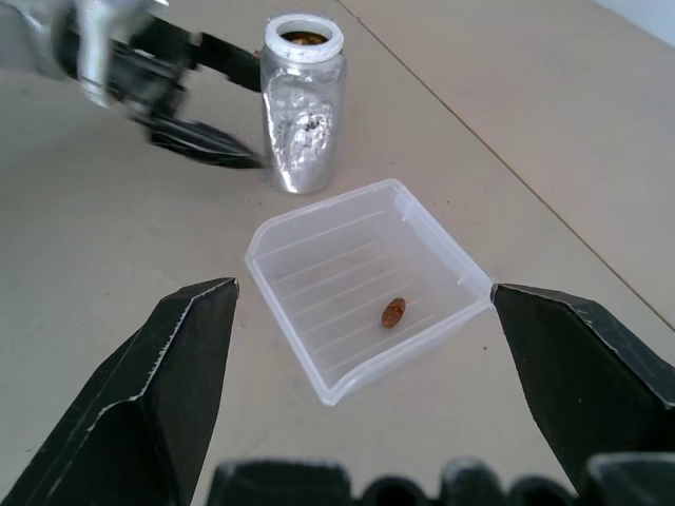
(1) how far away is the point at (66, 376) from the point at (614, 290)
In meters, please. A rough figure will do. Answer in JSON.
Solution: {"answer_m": 0.36}
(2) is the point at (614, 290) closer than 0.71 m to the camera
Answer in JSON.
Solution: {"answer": true}
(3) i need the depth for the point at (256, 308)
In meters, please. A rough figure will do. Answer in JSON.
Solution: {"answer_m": 0.26}
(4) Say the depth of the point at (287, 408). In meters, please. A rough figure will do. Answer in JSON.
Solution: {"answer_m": 0.22}
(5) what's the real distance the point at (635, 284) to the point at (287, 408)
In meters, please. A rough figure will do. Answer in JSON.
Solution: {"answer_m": 0.27}
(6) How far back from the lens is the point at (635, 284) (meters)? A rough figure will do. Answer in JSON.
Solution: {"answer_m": 0.30}
